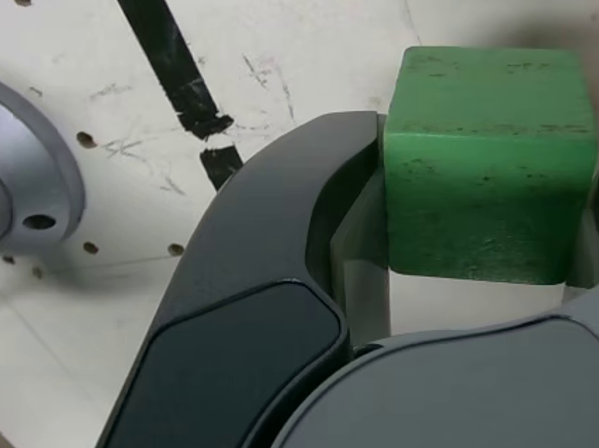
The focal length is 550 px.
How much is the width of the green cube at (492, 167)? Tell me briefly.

Around 3.8 cm, I'd say.

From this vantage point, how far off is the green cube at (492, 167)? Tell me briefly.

Maybe 9.8 cm.

